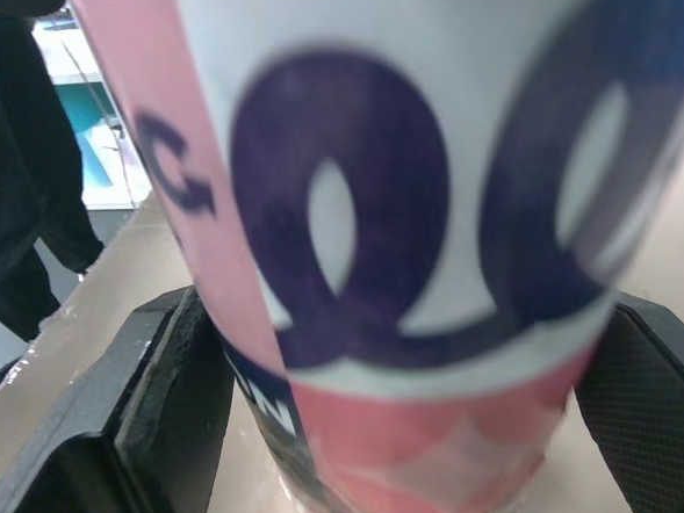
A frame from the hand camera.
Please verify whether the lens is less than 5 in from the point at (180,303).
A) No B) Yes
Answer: B
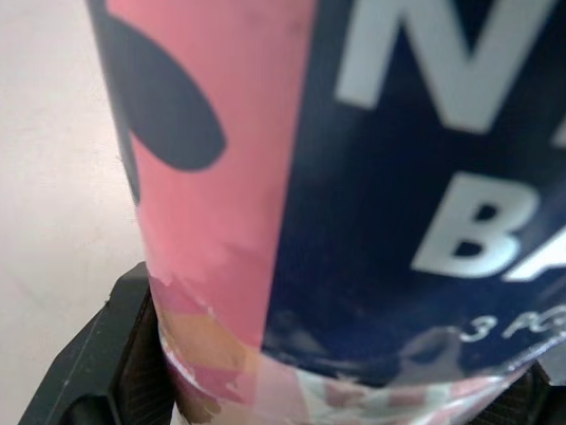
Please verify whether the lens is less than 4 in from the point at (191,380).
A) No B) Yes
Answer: B
